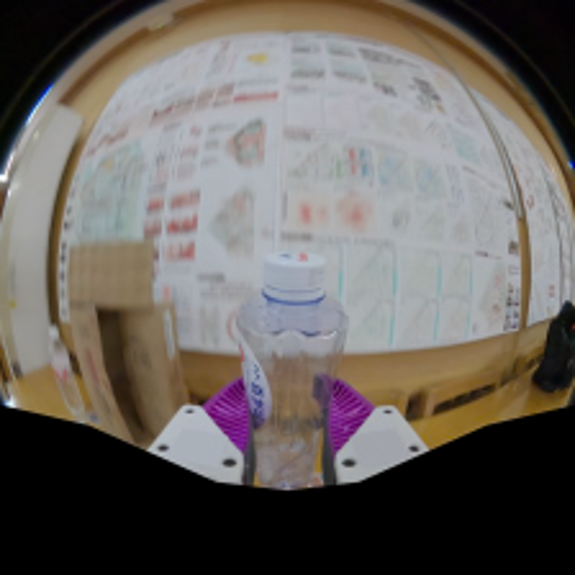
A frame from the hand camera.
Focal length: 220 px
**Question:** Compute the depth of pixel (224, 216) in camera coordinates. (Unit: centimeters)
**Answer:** 44.5

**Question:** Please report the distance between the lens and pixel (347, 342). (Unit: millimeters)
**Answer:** 450

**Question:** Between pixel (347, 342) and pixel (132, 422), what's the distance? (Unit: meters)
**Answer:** 0.520

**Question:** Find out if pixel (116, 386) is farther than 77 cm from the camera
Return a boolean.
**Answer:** False

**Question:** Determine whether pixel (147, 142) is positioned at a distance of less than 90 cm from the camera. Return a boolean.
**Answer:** True

